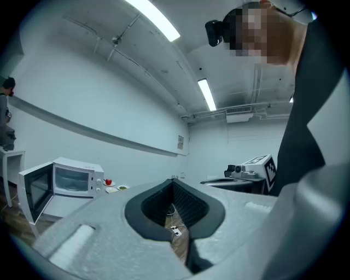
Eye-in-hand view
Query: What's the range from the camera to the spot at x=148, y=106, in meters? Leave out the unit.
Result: 2.204
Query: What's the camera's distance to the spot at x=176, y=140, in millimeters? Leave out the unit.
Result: 3227
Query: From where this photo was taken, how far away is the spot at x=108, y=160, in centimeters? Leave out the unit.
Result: 144.1
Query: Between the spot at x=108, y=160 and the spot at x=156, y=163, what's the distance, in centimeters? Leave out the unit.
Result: 136.5
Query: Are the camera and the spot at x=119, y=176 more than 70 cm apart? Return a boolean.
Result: True
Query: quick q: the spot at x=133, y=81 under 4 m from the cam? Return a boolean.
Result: True
